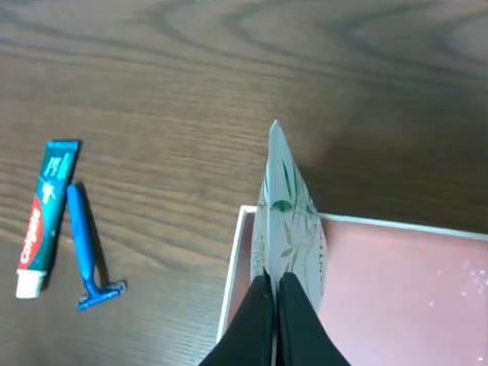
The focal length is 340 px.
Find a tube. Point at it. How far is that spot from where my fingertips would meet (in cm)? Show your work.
Where the fingertips would meet: at (273, 301), depth ~ 9.5 cm
Tube: at (62, 149), depth ~ 32.5 cm
Ahead = object depth - fingertip depth = 32.5 - 9.5 = 23.0 cm
Right of the fingertips ~ -20.6 cm
Down from the fingertips ~ -6.2 cm
Distance = sqrt(ahead**2 + right**2 + down**2) = sqrt(23.0**2 + (-20.6)**2 + (-6.2)**2) = 31.5 cm
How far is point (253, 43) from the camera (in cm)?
33.6
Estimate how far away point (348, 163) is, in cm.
29.9
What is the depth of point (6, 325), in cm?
30.3
